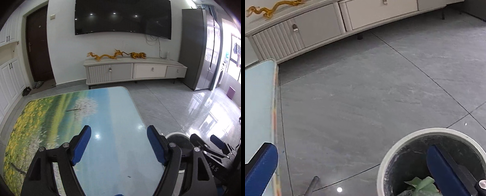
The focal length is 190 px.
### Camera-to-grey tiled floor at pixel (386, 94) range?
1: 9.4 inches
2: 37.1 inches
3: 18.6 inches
2

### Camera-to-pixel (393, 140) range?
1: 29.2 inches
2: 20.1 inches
1

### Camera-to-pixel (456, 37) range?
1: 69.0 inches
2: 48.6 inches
2

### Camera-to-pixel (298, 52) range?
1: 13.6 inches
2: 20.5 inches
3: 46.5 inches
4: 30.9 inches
3

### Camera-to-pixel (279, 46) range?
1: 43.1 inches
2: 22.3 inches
1

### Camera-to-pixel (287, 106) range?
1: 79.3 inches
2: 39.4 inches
2

